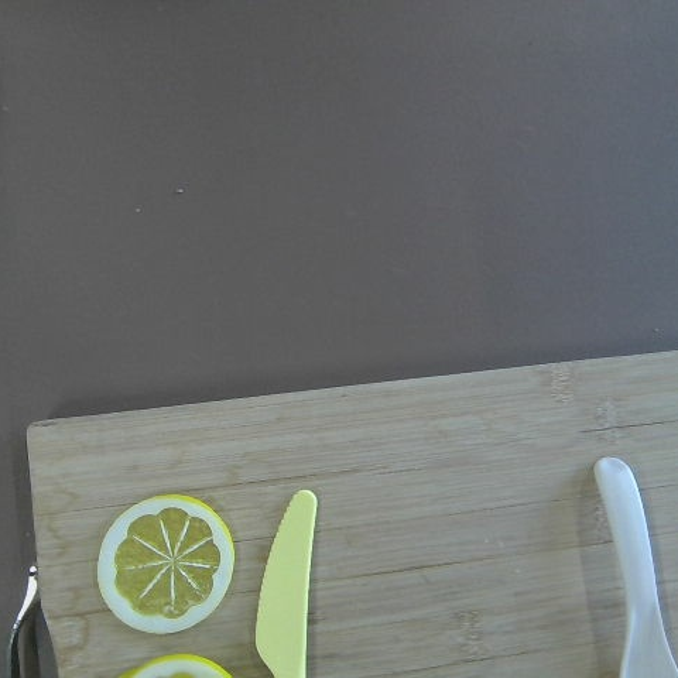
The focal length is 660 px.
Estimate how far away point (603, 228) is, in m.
0.340
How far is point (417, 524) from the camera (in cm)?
30.2
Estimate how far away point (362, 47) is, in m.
0.335
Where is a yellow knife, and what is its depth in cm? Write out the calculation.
Pixel: (281, 620)
Endpoints: (263, 582), (308, 585)
Span in the image = sqrt((308 - 263)^2 + (585 - 582)^2) = 45 px
Real span ≈ 2.0 cm
Depth = focal length * real span / span in the image = 660 * 2.0 / 45 = 29.3 cm
